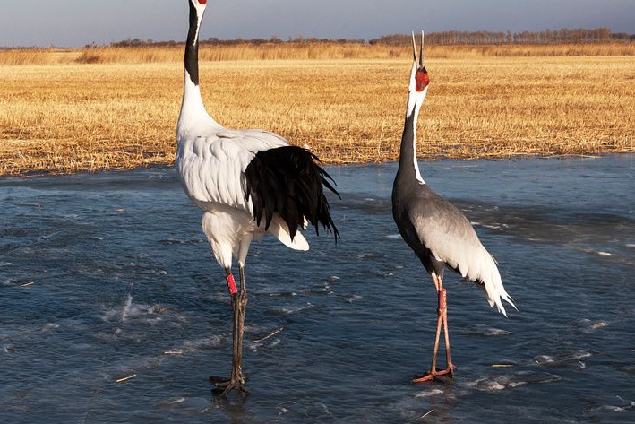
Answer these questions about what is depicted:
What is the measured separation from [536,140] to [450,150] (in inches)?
86.2

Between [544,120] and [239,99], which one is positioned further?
[239,99]

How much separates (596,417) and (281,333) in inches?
92.2

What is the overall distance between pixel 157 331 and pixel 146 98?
79.6 feet

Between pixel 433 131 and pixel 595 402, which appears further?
pixel 433 131

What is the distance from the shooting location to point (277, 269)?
8654 millimetres

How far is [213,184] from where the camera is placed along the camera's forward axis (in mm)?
5772

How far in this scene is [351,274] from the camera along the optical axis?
8.35 meters

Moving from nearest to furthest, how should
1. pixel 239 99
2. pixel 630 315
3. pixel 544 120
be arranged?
1. pixel 630 315
2. pixel 544 120
3. pixel 239 99

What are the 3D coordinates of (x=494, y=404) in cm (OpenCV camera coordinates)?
(104, 113, 557)

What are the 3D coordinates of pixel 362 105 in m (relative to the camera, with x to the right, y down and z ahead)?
(1.32, -3.16, 27.24)

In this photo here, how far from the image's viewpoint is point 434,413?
17.8 feet

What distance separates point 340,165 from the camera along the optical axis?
1507 centimetres

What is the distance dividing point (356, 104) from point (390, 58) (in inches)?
1987

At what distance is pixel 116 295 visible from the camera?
25.1 feet

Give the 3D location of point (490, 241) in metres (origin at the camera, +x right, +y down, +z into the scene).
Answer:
(1.77, 0.30, 9.61)

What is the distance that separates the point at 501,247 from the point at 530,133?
1029 cm

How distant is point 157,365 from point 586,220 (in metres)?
6.22

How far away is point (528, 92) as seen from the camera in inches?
1250

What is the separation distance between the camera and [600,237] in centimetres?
991

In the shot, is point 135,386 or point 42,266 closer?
point 135,386

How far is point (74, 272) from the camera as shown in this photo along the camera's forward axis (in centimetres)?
836

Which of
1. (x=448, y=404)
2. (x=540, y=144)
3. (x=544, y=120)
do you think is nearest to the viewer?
(x=448, y=404)
